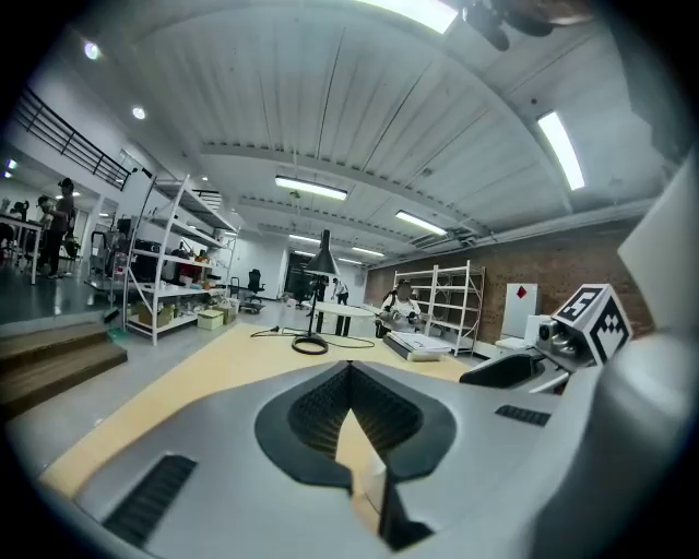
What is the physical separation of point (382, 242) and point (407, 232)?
34.97 inches

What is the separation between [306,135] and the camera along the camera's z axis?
1.77 m

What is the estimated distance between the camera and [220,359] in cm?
37.0

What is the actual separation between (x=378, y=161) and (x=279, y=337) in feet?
8.52

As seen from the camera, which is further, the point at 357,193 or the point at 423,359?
the point at 357,193

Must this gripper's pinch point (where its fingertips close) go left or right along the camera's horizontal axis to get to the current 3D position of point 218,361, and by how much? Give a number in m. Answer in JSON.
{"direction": "left", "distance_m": 0.366}

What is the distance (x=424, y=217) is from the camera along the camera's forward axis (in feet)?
11.48

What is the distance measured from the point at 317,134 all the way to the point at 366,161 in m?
0.80

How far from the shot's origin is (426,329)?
12.829ft

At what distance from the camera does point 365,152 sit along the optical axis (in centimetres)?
198.4

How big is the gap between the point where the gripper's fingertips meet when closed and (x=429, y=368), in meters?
0.62

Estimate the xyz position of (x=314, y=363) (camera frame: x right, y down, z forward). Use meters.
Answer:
(-0.116, 0.273, 0.506)

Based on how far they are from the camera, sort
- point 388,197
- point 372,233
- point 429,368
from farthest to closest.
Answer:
point 372,233, point 388,197, point 429,368

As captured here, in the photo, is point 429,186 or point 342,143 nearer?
point 342,143

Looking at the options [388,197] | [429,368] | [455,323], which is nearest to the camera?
[429,368]

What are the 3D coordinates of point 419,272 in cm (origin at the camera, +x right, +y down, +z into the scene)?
(203.8, -23.1, 455.3)

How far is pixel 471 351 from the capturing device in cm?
308.6

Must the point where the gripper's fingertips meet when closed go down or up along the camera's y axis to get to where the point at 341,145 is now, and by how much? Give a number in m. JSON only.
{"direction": "up", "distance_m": 1.922}

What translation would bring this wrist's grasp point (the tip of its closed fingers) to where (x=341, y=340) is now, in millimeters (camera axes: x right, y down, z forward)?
(-49, 249, 695)

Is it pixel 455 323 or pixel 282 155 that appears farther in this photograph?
pixel 455 323

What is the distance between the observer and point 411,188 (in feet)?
8.52

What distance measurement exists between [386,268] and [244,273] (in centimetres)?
473.7

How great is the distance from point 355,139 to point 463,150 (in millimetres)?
1395

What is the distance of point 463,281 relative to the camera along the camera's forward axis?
3.75 meters

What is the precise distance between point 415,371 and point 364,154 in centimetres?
261.4

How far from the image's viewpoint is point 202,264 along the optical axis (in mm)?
2119

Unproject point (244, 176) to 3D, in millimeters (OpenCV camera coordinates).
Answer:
(-2164, -2148, 2732)
